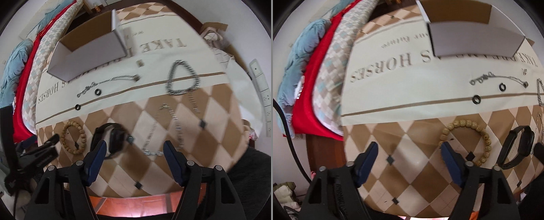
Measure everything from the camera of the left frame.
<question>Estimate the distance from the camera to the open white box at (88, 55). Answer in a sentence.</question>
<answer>It's about 165 mm away.</answer>
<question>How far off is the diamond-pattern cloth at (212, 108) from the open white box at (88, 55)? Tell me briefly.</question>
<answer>Approximately 244 mm.</answer>
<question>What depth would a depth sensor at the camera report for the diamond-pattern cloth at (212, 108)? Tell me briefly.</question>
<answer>About 140 mm.</answer>
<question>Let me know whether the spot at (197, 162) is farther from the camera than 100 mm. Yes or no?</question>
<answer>Yes</answer>
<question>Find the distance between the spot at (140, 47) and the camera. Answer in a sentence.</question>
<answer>It's 187 mm away.</answer>
